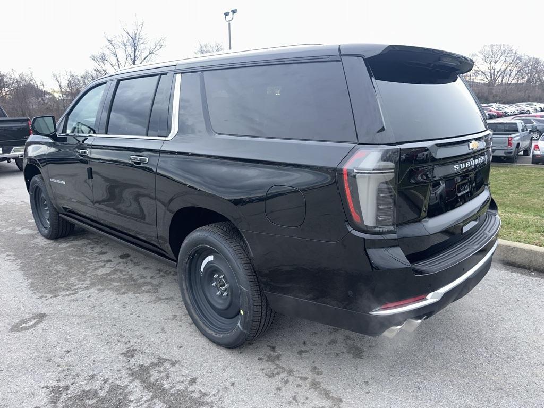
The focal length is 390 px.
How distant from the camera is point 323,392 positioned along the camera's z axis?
2.31 meters

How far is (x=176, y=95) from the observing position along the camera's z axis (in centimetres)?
296

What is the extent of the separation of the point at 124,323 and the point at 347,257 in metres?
2.00

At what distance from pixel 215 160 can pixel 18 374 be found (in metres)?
1.84

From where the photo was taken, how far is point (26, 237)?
17.3 feet

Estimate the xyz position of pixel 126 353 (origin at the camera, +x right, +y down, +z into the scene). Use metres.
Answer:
(-1.00, 1.02, 2.70)

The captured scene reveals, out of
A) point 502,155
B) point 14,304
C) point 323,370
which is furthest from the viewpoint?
point 502,155

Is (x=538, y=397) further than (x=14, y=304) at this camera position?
No

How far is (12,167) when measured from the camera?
12742 mm

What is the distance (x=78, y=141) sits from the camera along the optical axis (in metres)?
3.91

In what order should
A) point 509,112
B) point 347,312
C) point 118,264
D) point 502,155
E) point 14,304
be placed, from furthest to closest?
point 509,112
point 502,155
point 118,264
point 14,304
point 347,312

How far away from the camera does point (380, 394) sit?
7.52 ft

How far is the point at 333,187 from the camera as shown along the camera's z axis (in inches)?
78.4

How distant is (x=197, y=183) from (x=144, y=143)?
0.78 m

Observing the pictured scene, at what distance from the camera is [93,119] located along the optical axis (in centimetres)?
386

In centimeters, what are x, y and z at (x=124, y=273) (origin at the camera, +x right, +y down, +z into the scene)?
(-153, 72, 407)

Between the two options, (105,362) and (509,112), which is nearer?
(105,362)

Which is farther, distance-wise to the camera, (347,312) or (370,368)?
(370,368)

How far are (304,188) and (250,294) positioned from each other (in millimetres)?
804

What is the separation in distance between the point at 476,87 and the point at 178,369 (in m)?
84.4

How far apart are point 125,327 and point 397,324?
2.05 m

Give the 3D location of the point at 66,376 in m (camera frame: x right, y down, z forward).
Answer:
(-1.28, 1.08, 2.47)

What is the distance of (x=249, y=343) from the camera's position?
274 centimetres
